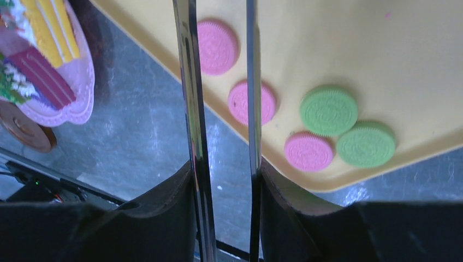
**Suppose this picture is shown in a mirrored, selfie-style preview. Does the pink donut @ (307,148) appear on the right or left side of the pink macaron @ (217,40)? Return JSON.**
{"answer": "left"}

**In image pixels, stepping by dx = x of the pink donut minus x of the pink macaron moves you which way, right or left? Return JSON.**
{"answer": "right"}

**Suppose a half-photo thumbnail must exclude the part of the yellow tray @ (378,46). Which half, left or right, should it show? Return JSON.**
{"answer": "left"}

